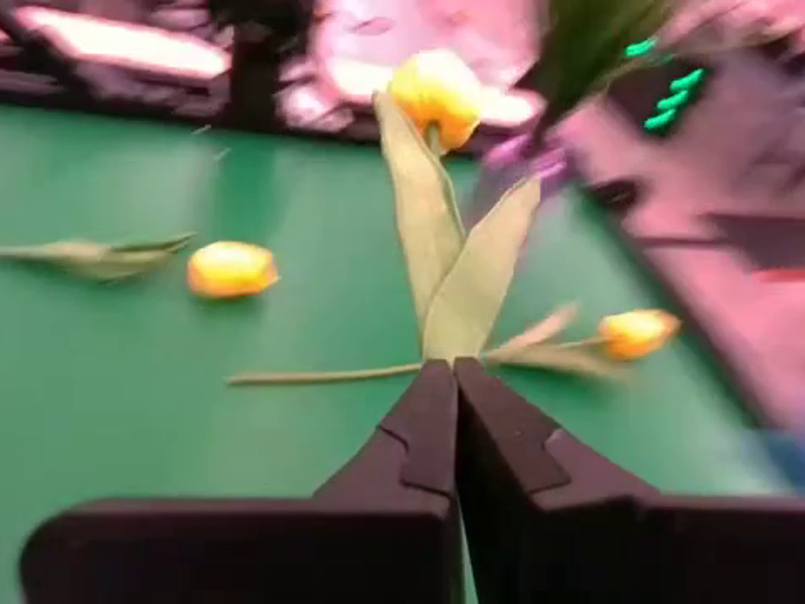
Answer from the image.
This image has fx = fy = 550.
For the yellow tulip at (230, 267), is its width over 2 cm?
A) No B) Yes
B) Yes

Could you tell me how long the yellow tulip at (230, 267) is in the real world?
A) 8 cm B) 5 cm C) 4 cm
B) 5 cm

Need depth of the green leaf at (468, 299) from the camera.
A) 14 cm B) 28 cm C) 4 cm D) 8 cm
A) 14 cm

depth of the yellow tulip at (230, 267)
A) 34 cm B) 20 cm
A) 34 cm

